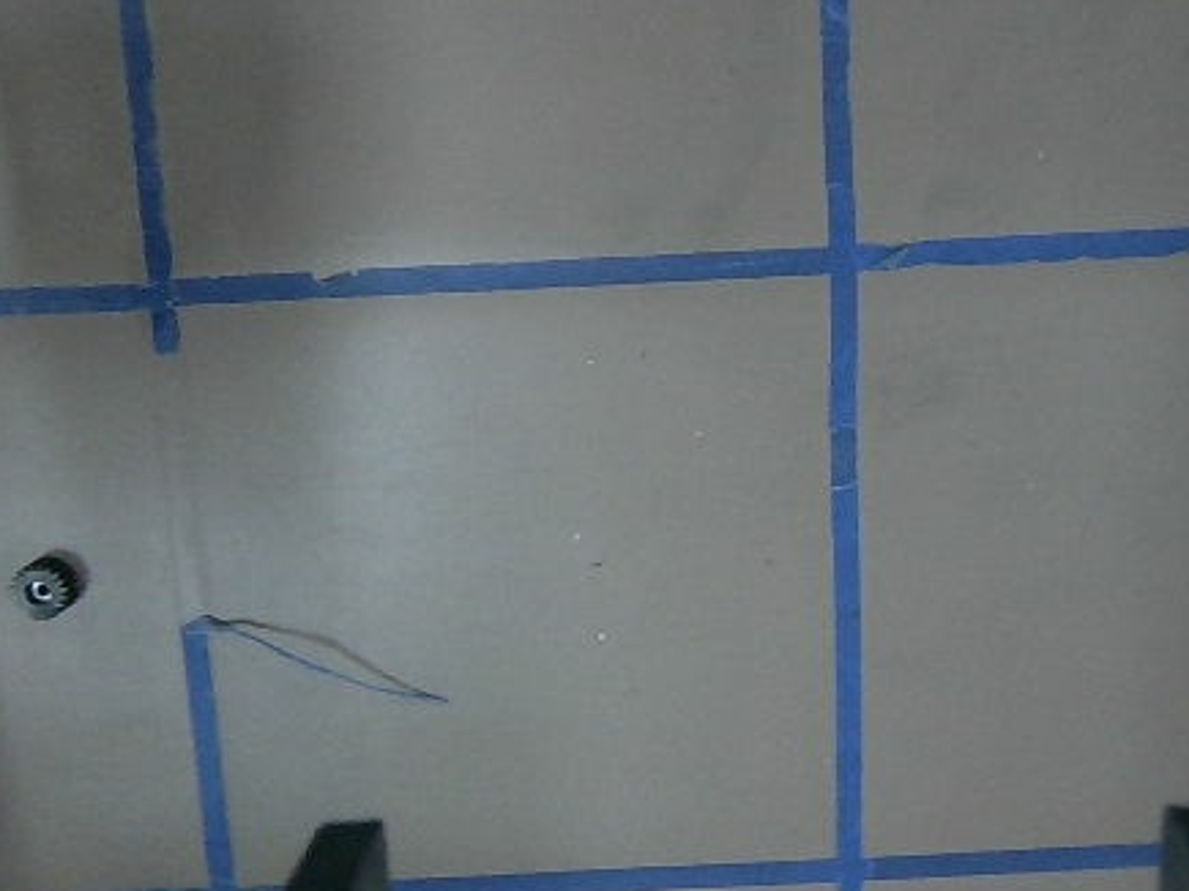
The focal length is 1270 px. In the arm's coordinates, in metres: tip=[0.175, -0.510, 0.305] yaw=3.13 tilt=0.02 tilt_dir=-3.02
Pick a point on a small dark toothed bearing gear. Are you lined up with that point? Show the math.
Small dark toothed bearing gear: pixel (50, 583)
Where the gripper would land: (694, 450)
Gap right in the image: about -0.238 m
Gap up in the image: about -0.042 m
Image right, in the arm's axes = (cos(yaw), sin(yaw)) = (cos(3.13), sin(3.13)) = (-1.000, 0.012)
Image up, in the arm's axes = (-sin(yaw), cos(yaw)) = (-0.012, -1.000)
Move = gap right * image right + gap up * image up = -0.238 * (-1.000, 0.012) + (-0.042) * (-0.012, -1.000) = (0.239, 0.039) m
Target = tip + move = (0.175, -0.510) + (0.239, 0.039) = (0.414, -0.471) m
Distance to move = sqrt(0.239^2 + 0.039^2) = 0.242 m
Lined up (within 0.02 m)? 0.242 >= 0.02, so no
